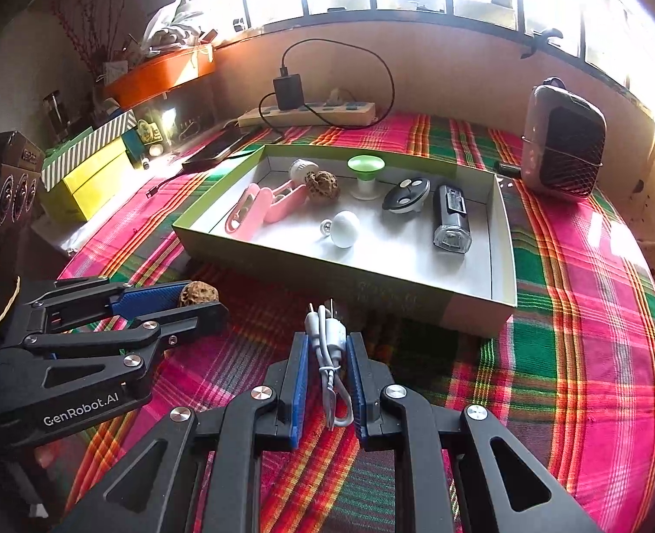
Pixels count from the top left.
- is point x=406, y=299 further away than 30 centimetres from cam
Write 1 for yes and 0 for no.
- 0
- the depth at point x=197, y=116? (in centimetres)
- 48.9 centimetres
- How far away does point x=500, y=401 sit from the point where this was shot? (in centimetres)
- 10.9 centimetres
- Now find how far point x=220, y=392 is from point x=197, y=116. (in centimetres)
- 59.8 centimetres
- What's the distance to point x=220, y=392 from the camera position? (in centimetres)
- 13.1 centimetres
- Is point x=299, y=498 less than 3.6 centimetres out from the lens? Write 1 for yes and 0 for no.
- 0
